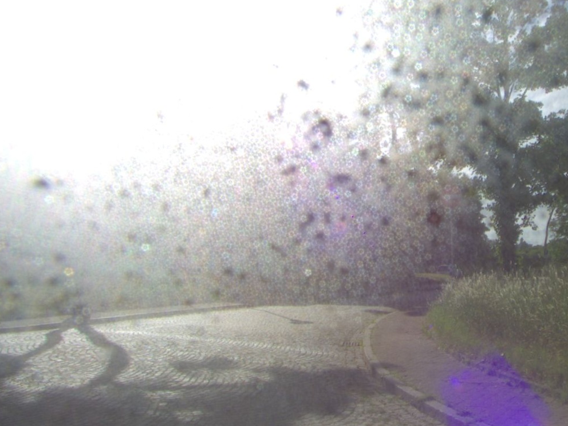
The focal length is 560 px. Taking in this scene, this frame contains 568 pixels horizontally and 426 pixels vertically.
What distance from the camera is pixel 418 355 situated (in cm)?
870

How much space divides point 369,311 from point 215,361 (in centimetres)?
973

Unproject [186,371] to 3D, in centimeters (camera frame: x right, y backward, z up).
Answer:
(-139, -847, -224)

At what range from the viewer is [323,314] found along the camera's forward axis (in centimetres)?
1707

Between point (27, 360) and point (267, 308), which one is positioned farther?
point (267, 308)

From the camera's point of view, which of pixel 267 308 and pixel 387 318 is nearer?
pixel 387 318

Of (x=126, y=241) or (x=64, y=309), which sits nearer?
(x=64, y=309)

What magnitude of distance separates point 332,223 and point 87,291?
109 ft

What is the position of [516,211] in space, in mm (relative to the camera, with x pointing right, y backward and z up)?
(7814, -18077, 103)

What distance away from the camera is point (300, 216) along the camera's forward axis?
48.1 metres

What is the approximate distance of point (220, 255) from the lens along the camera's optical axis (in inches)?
1619

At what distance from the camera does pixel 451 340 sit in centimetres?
904

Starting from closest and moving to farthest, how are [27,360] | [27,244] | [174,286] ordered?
[27,360]
[174,286]
[27,244]

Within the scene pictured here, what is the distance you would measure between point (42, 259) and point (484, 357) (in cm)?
5277

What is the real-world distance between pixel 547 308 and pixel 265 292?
18.0 metres

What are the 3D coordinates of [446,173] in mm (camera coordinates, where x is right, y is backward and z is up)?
(6177, -21001, 1476)

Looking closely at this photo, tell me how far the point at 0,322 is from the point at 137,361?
8521mm

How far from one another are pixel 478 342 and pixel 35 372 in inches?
258

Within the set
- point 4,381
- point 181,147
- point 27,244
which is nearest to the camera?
point 4,381

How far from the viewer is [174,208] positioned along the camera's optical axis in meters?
43.4

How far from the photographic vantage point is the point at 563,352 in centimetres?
640

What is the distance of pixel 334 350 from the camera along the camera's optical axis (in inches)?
407

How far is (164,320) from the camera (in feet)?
52.5
